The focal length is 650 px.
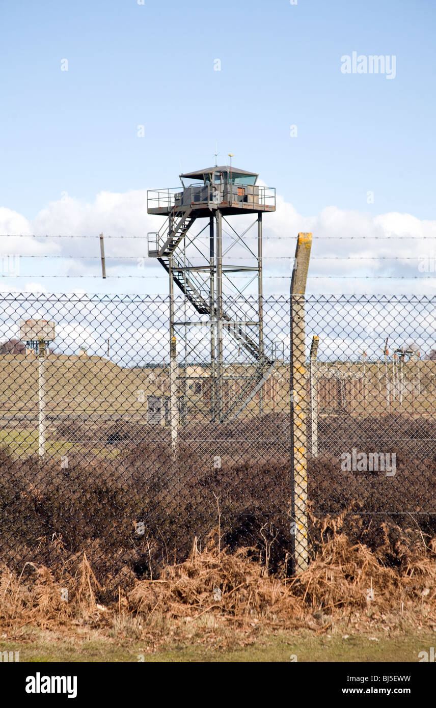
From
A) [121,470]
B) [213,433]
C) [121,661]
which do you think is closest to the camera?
[121,661]

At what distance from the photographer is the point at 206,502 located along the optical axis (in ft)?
20.6

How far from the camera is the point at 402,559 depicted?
18.3ft

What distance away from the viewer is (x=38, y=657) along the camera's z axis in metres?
4.51

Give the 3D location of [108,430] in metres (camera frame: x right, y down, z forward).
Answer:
(-2.37, 1.66, 13.97)

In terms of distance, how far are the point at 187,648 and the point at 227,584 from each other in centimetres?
75

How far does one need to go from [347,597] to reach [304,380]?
1.76m

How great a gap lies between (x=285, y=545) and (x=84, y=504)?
1.91m

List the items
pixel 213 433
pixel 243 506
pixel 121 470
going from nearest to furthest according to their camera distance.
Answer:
pixel 243 506, pixel 121 470, pixel 213 433

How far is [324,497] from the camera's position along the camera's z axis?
21.5ft

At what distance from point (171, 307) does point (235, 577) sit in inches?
97.0

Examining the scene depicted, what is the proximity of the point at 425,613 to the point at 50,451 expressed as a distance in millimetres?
11098

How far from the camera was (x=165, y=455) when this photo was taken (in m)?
9.78

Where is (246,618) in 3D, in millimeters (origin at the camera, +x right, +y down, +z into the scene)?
(218, 2043, 4988)

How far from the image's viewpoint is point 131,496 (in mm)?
6203

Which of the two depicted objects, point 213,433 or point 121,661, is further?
point 213,433

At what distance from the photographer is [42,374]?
1154 cm

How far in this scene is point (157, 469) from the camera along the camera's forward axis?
820cm

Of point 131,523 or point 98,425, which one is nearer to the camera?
point 131,523

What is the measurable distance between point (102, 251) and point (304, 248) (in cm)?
1291

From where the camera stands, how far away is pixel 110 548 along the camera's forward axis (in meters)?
5.61

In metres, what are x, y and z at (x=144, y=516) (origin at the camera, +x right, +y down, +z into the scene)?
(-0.68, 1.50, 5.95)

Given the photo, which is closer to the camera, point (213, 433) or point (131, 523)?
point (131, 523)
